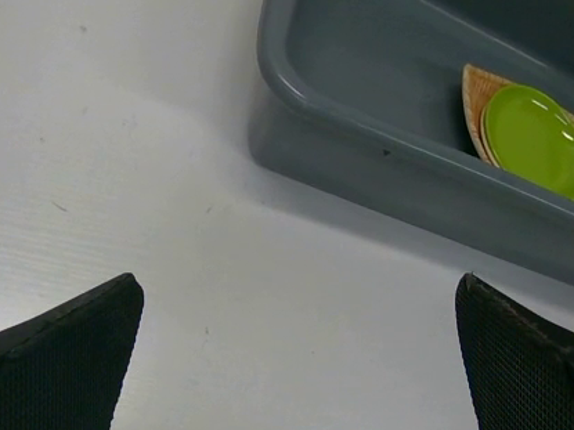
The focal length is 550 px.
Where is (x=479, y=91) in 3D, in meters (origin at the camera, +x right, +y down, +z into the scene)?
(0.212, -0.135, 0.588)

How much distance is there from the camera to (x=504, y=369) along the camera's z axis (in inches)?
4.15

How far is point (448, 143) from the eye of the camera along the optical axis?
589 mm

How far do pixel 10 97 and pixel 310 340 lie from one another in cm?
30.4

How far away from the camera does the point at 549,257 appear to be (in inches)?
20.34

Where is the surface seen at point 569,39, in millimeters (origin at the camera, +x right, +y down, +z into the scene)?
(360, -224, 672)

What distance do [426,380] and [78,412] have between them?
411 mm

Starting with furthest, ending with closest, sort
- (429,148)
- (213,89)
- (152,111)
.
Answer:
1. (213,89)
2. (152,111)
3. (429,148)

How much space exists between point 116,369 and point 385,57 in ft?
1.753

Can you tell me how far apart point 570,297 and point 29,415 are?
0.603 metres

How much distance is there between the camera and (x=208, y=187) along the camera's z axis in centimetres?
46.3

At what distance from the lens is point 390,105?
1.893ft

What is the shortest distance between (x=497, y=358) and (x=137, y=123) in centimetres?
40.4

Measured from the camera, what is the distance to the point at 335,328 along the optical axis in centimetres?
45.8

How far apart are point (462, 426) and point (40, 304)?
0.359 meters

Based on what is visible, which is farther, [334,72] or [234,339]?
[334,72]

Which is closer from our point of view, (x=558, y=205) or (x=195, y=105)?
(x=558, y=205)

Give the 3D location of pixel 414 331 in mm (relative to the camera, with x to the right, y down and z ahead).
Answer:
(116, 106, 486)

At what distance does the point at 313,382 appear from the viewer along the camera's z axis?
0.433m

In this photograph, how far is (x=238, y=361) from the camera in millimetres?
418

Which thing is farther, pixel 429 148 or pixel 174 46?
pixel 174 46

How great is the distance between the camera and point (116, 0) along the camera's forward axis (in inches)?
19.63

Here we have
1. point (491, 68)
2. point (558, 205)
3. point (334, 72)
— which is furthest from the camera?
point (491, 68)
